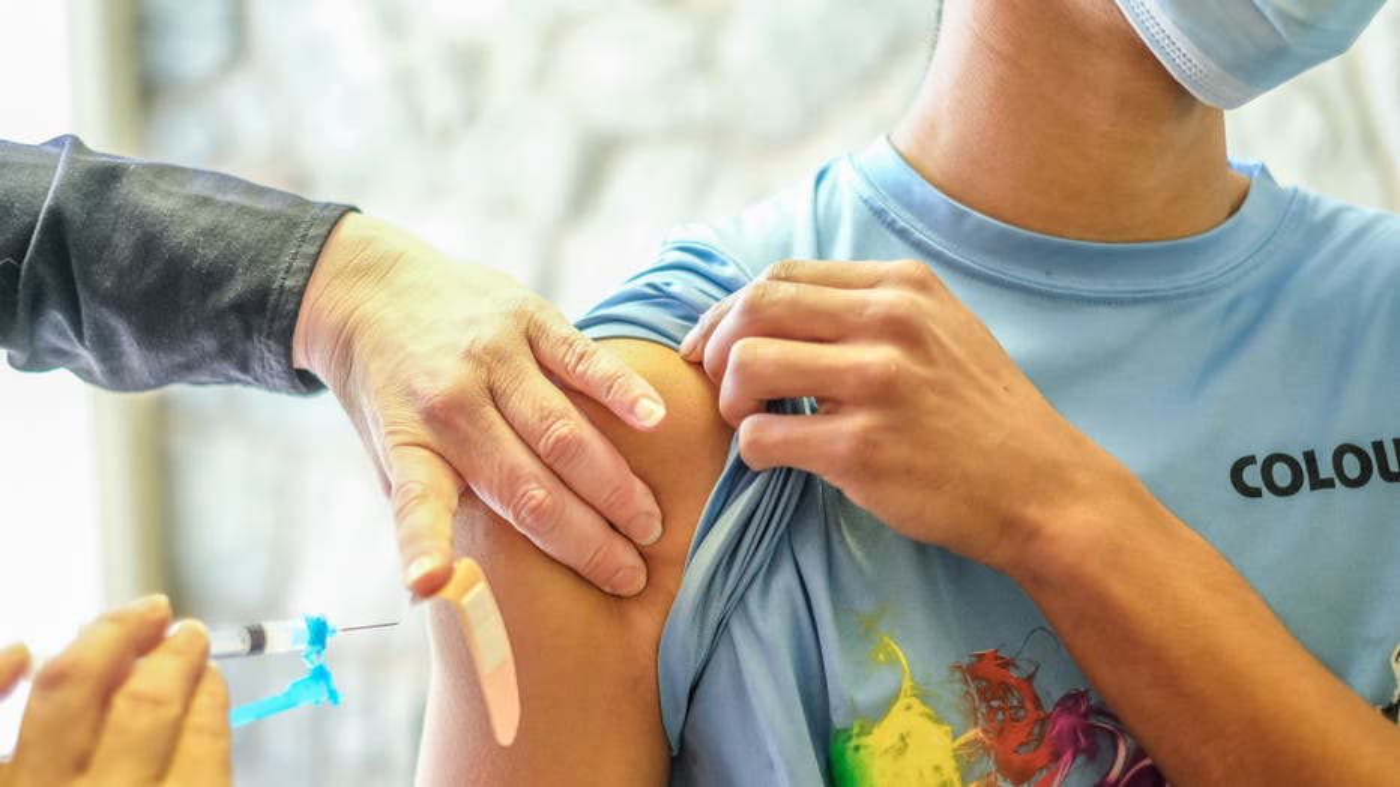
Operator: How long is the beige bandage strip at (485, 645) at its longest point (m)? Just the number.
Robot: 0.06
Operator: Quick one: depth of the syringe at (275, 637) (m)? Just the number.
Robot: 0.84
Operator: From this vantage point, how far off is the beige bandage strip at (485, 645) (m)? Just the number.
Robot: 0.69
